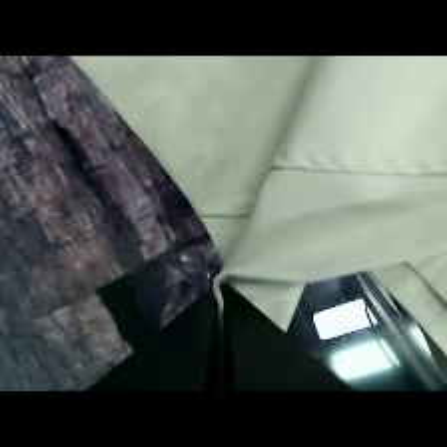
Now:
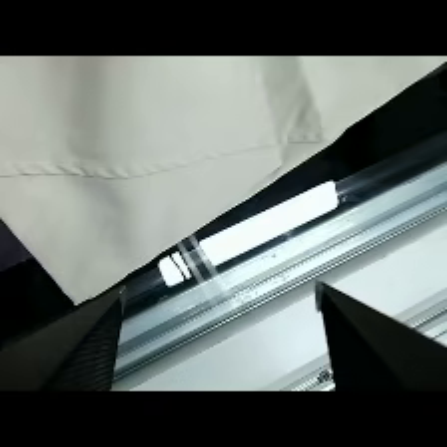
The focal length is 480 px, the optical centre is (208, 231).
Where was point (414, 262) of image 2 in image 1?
out of view
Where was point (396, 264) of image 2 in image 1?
out of view
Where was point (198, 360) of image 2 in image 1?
out of view
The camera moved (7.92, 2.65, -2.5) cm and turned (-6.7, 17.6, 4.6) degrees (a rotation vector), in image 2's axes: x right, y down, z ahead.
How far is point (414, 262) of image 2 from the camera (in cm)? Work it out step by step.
In image 1: out of view, so can't triangulate
Estimated depth ≈ 36.5 cm
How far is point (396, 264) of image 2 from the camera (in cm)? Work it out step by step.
In image 1: out of view, so can't triangulate
Estimated depth ≈ 36.0 cm
